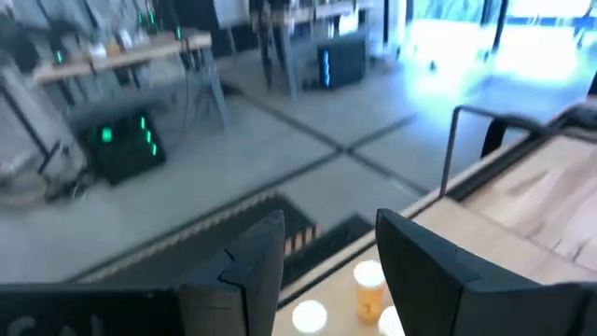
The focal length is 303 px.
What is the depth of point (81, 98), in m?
2.281
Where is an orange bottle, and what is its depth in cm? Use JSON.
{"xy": [368, 290], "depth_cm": 26.8}
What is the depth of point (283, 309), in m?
0.309
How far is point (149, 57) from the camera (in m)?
2.083
